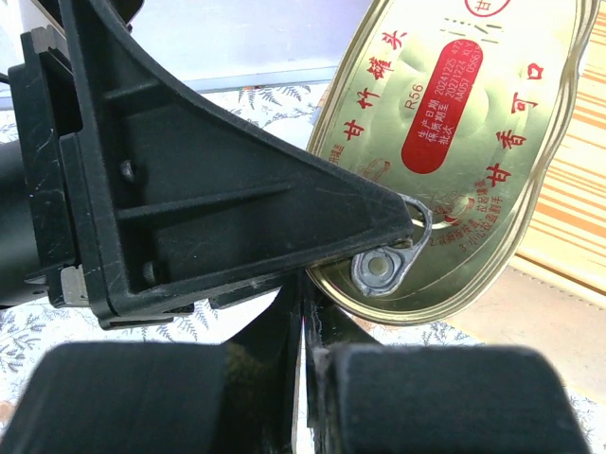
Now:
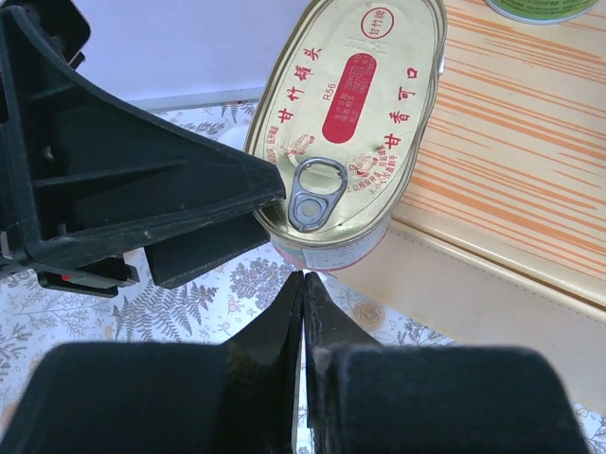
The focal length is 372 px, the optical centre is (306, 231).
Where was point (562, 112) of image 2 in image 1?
out of view
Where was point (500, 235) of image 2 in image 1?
[585, 251]
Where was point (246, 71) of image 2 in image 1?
[265, 54]
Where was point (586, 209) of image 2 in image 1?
out of view
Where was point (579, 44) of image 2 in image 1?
out of view
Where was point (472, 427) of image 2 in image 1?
on the gripper
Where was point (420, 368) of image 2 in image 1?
on the gripper
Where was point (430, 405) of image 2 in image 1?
on the gripper
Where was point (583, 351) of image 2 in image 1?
out of view
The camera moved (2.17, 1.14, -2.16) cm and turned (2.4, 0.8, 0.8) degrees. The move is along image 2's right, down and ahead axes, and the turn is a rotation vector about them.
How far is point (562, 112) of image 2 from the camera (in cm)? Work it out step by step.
In image 1: out of view, so can't triangulate
Estimated depth ≈ 19.1 cm
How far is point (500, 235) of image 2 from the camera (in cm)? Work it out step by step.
In image 1: (585, 251)
Lens distortion: small
With the camera's turn undone = (585, 251) rotated by (-2.4, -0.8, -0.8) degrees = (578, 263)
Disparity in x = 578 - 500 = 78 px
Pixels from centre = 578 - 306 = 272 px
Depth = (focal length · move right - pixels from centre · move ahead) / disparity = (372 · 2.17 - 272 · (-2.16)) / 78 = (807.24 - (-587.52)) / 78 = 1394.76 / 78 = 17.9 cm
